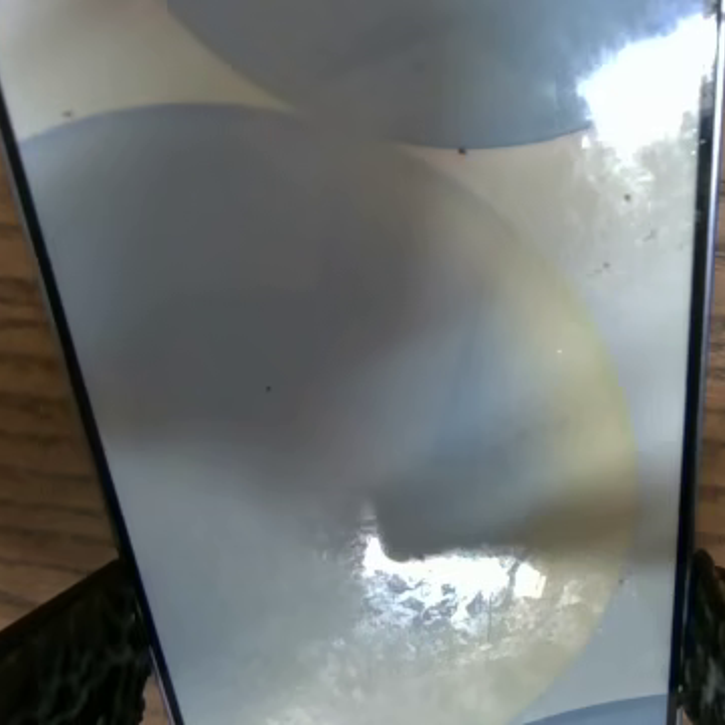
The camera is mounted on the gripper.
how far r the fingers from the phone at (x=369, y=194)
About 2.3 in from the phone at (x=369, y=194).
